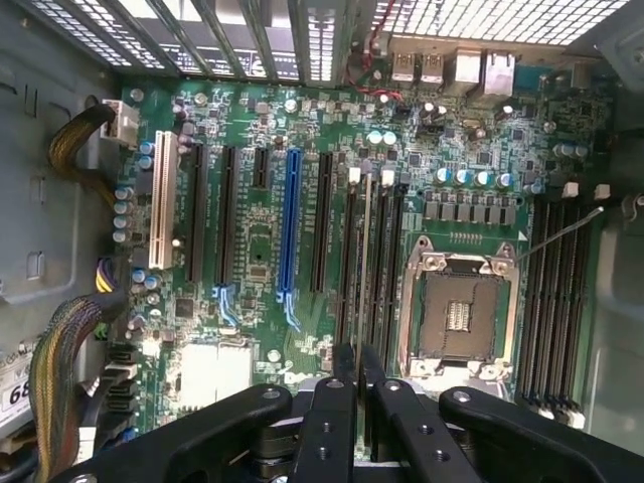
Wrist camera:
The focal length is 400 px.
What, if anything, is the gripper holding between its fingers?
A thin, flat object seen edge-on
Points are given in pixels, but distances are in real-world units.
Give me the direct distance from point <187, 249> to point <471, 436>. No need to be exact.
20cm
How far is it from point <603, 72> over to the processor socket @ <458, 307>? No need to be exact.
17cm
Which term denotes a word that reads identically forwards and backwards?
A palindrome
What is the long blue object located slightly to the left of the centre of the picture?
It is an expansion card slot.
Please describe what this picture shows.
A black robotic gripper is positioned over a green computer motherboard inside an open metal case, with bundled cables along the left side.
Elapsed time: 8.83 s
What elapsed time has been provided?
8.83 s
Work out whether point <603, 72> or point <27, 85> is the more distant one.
Point <603, 72>
